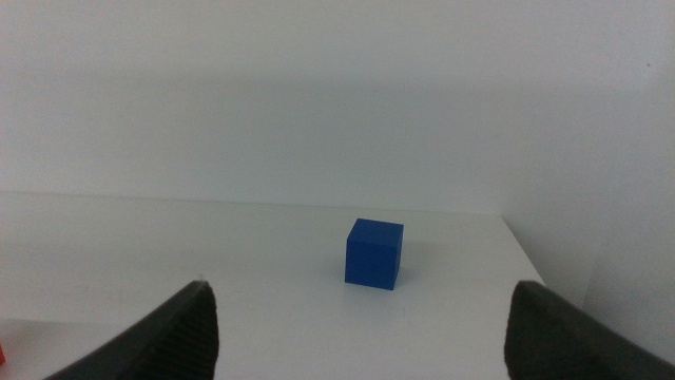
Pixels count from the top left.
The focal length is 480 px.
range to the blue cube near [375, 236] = 0.468 meters.
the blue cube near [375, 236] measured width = 0.051 meters.
